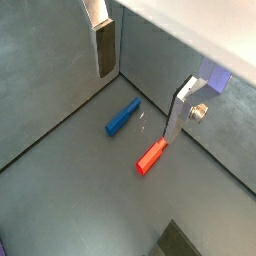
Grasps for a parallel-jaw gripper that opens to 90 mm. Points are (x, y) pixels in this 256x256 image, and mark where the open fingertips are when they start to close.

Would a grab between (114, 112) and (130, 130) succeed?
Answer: Yes

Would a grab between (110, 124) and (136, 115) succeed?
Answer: No

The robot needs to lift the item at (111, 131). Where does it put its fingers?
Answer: [[119, 108], [129, 130]]

